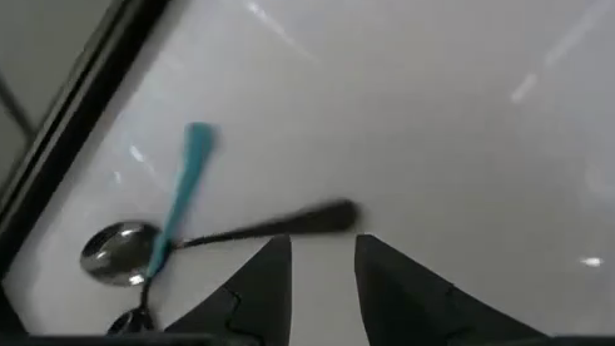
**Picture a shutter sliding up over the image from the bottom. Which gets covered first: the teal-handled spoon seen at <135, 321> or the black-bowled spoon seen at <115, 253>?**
the teal-handled spoon

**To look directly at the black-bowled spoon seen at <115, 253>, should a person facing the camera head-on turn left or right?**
right

